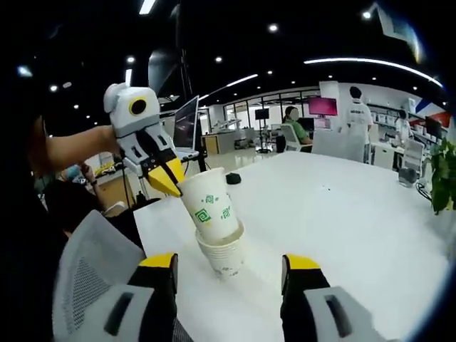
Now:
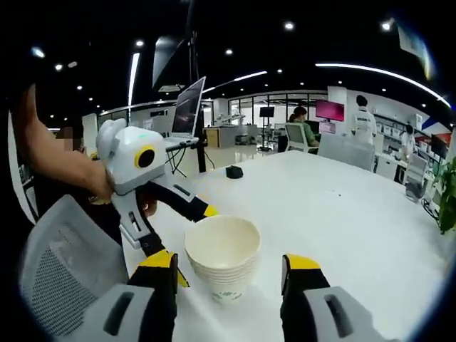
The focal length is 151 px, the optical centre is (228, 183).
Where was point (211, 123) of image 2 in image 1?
[209, 130]
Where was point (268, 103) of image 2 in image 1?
[262, 105]
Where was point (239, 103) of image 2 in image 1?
[234, 108]
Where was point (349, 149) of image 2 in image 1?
[342, 143]
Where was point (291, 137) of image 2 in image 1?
[286, 137]
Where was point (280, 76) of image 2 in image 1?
[271, 77]
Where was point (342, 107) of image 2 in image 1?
[334, 102]
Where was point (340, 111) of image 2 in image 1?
[333, 106]
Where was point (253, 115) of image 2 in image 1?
[249, 118]
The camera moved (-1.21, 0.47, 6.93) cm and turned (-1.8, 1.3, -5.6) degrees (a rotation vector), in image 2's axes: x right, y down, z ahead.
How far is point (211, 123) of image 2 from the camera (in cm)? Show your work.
Same point in image 1: (209, 130)
Lens distortion: small
Corrected for the turn = (209, 130) rotated by (1.8, -1.3, 5.6) degrees = (211, 123)
Shift in x = 211 − 211 = 0 px, too small to triangulate
Depth by eye ≈ 556.8 cm
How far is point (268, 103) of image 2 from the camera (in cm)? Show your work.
Same point in image 1: (262, 105)
Lens distortion: too large to triangulate
Depth by eye ≈ 476.7 cm
